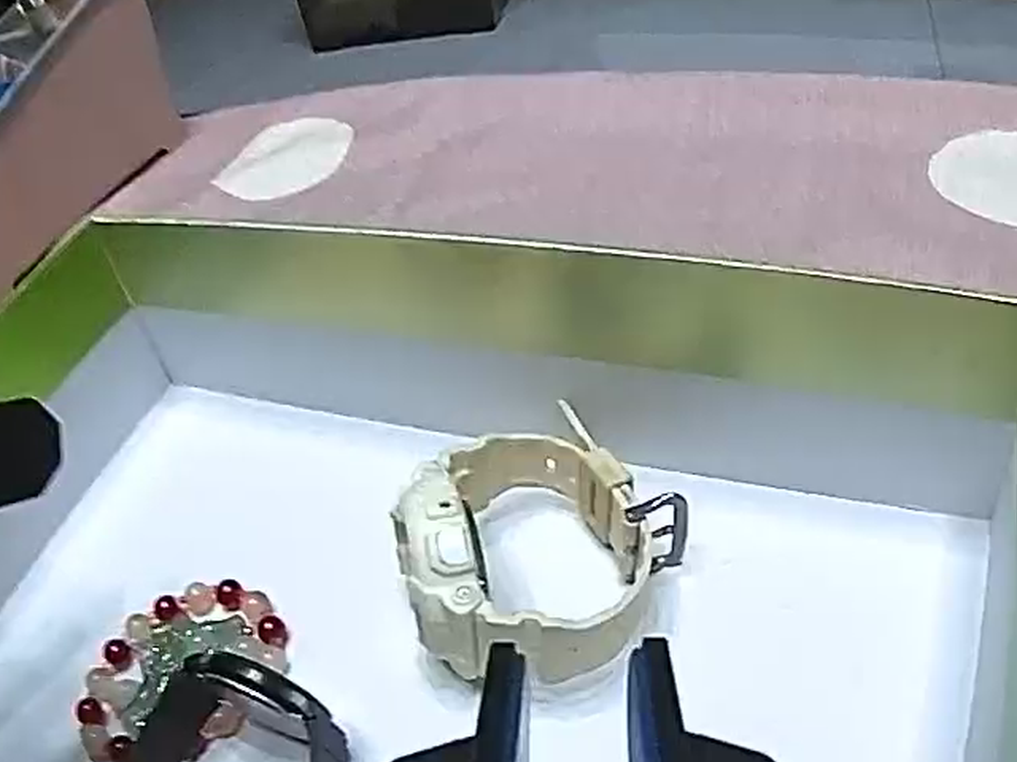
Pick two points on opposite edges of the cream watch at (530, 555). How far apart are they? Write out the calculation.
Real size ~ 6.8 cm
Edges: (410, 604), (680, 496)
Apparent size = sqrt((680 - 410)**2 + (604 - 496)**2) = 291 px
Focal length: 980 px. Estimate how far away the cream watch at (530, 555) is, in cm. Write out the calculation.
Depth = focal length * real size / apparent size = 980 * 6.8 / 291 = 22.9 cm
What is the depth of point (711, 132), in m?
0.398
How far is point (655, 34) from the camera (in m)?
1.528
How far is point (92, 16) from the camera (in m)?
0.399
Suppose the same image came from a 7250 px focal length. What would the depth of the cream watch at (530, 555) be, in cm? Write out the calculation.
Depth = focal length * real size / apparent size = 7250 * 6.8 / 291 = 169.4 cm
